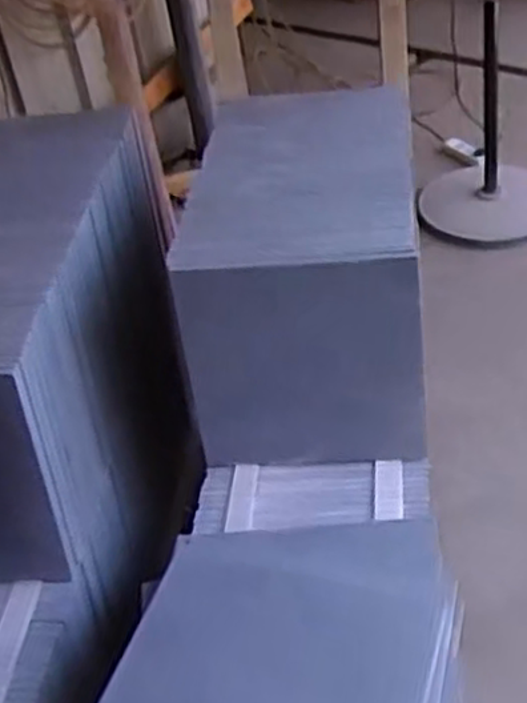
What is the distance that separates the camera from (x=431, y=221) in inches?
95.46

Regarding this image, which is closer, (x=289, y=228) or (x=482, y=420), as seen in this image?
(x=289, y=228)

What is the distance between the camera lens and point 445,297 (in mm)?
2233

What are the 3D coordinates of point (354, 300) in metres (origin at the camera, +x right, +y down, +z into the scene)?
(0.117, -0.066, 1.128)

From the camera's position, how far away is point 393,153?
1.164 meters

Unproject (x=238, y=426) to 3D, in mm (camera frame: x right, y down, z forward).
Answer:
(-33, 101, 1219)

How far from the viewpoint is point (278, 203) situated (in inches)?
46.28

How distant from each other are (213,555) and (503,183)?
1808 mm

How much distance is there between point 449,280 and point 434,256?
12.3 cm

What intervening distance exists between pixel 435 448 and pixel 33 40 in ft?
5.365

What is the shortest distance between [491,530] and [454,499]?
96 millimetres

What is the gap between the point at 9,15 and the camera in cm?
241.5

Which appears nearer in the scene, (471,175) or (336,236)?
(336,236)

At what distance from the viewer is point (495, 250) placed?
7.867ft

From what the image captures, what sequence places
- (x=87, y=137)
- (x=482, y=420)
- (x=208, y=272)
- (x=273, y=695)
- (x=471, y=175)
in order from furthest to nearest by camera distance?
(x=471, y=175) > (x=482, y=420) > (x=87, y=137) > (x=208, y=272) > (x=273, y=695)

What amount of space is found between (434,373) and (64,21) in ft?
4.986

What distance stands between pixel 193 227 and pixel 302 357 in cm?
22.7

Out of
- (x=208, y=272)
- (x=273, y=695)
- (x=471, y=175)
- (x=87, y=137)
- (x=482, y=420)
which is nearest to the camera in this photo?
(x=273, y=695)

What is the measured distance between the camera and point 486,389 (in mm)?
2034

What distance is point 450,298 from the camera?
7.312ft

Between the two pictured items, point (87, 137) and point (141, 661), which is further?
point (87, 137)

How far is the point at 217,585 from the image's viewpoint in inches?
37.24

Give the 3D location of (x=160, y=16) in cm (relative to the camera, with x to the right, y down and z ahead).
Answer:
(-33.1, -107.1, 277.7)
